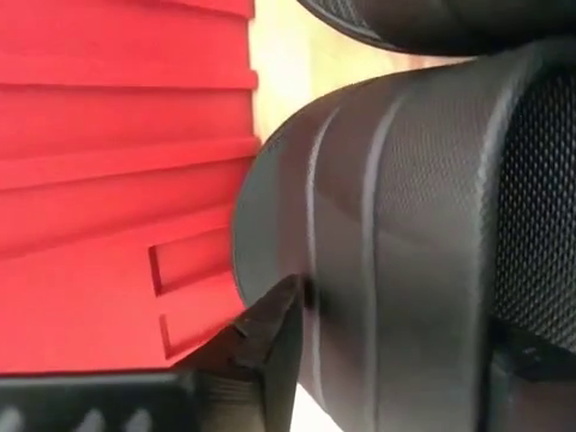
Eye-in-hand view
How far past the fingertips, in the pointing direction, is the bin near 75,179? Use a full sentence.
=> Only counting the approach direction, the bin near 75,179 is forward of the fingertip plane by 0.034 m.
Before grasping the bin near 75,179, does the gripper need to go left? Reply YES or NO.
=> YES
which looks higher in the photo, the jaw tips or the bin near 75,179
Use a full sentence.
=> In the photo, the bin near 75,179 appears higher than the jaw tips.
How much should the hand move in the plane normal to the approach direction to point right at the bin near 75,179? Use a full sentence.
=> The alignment correction needed for the bin near 75,179 in the gripper's own frame is 0.095 m to the left and 0.023 m up.
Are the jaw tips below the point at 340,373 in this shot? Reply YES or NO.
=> NO.
